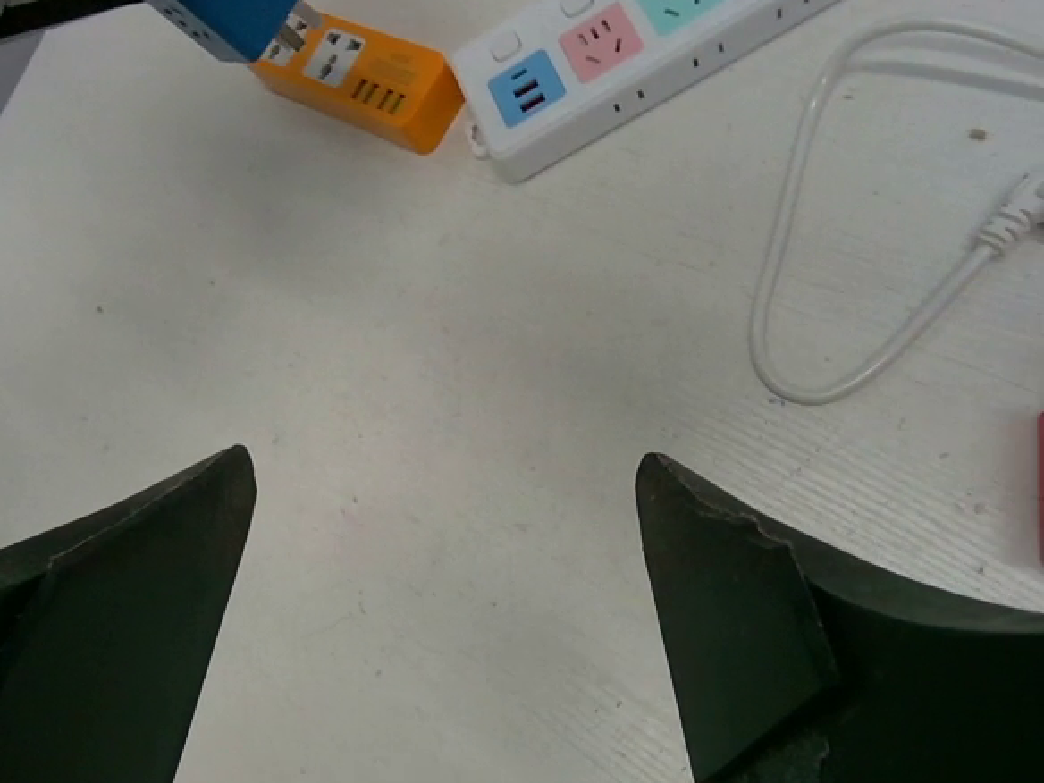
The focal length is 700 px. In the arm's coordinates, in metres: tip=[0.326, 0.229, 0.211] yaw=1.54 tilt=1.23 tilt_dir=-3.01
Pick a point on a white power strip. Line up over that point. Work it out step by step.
White power strip: at (648, 22)
Spot straight below the gripper: (632, 545)
Gap right in the picture ≈ 0.032 m
Gap up in the picture ≈ 0.244 m
Picture right, in the arm's axes = (cos(yaw), sin(yaw)) = (cos(1.54), sin(1.54)) = (0.031, 1.000)
Picture up, in the arm's axes = (-sin(yaw), cos(yaw)) = (-1.000, 0.031)
Move = gap right × picture right + gap up × picture up = 0.032 × (0.031, 1.000) + 0.244 × (-1.000, 0.031) = (-0.243, 0.040) m
New position = tip + move = (0.326, 0.229) + (-0.243, 0.040) = (0.083, 0.269) m
Length of the move = √((-0.243)² + 0.040²) = 0.246 m
Lined up to begin with (within 0.02 m)? 0.246 ≥ 0.02, so no
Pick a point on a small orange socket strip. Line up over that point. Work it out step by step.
Small orange socket strip: at (367, 77)
Spot straight below the gripper: (632, 545)
Gap right in the picture ≈ -0.128 m
Gap up in the picture ≈ 0.267 m
Picture right, in the arm's axes = (cos(yaw), sin(yaw)) = (cos(1.54), sin(1.54)) = (0.031, 1.000)
Picture up, in the arm's axes = (-sin(yaw), cos(yaw)) = (-1.000, 0.031)
Move = gap right × picture right + gap up × picture up = -0.128 × (0.031, 1.000) + 0.267 × (-1.000, 0.031) = (-0.271, -0.120) m
New position = tip + move = (0.326, 0.229) + (-0.271, -0.120) = (0.055, 0.109) m
Length of the move = √((-0.271)² + (-0.120)²) = 0.296 m
Lined up to begin with (within 0.02 m)? 0.296 ≥ 0.02, so no
